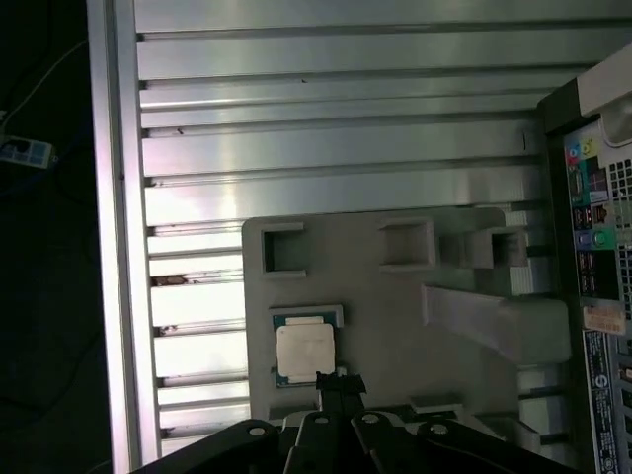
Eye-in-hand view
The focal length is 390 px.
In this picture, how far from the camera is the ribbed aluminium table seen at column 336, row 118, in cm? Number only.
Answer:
32.5
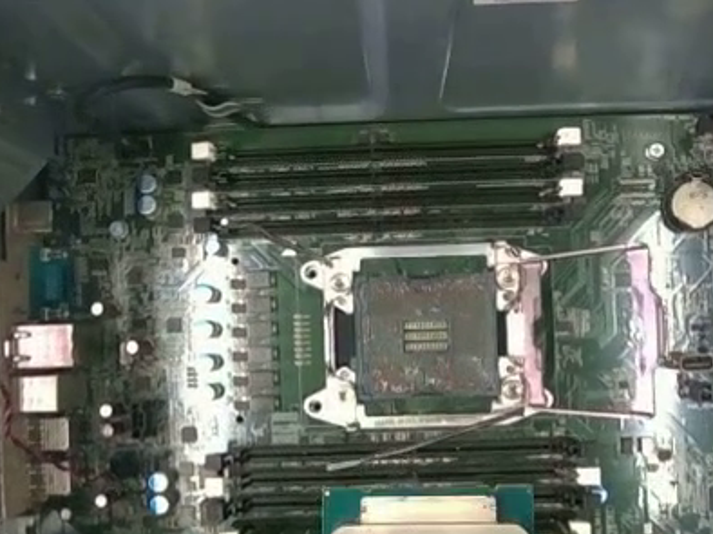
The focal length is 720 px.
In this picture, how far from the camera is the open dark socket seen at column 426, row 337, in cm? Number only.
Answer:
29.8
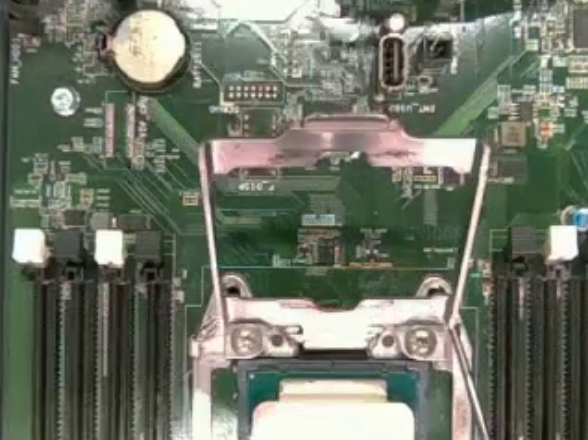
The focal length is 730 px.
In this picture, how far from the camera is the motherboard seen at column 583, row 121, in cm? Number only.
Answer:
20.4
